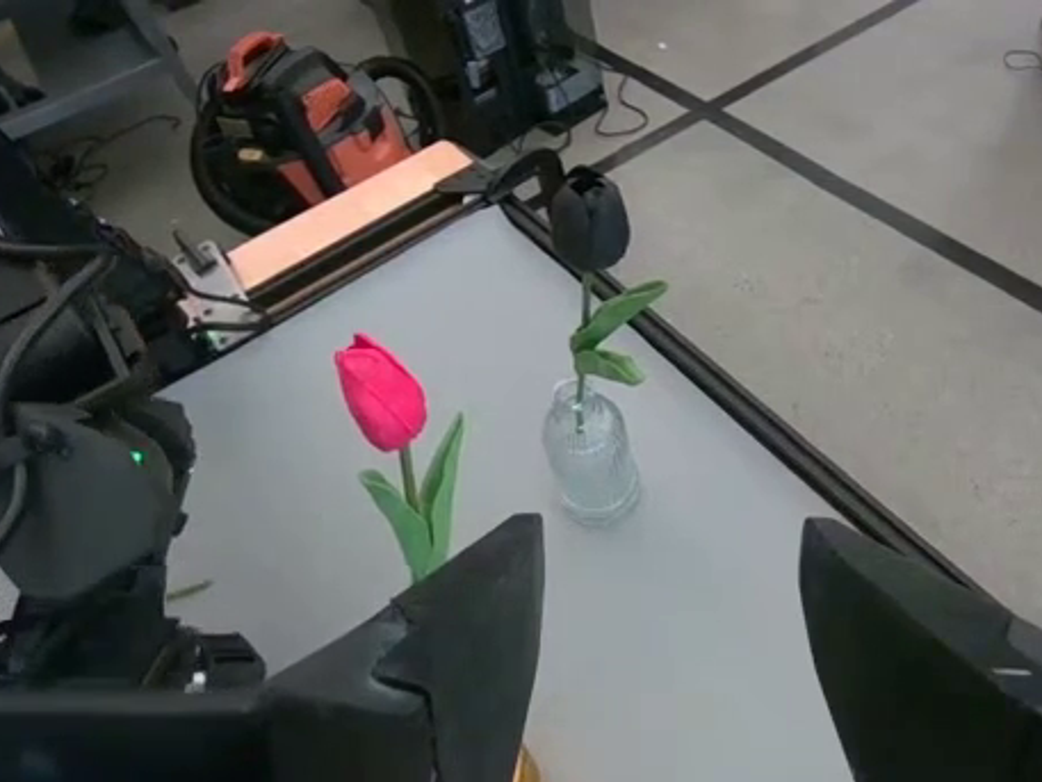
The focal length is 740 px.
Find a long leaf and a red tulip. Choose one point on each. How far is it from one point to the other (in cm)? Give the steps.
Long leaf: at (612, 365), depth: about 38.9 cm
Red tulip: at (384, 395), depth: about 27.5 cm
Gap across the image: about 8.8 cm
Depth gap = 38.9 - 27.5 = 11.4 cm
Total distance = sqrt(gap across the image^2 + depth gap^2) = sqrt(8.8^2 + 11.4^2) = 14.4 cm
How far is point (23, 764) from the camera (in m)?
0.04
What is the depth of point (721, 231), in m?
2.05
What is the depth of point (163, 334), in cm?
69.4
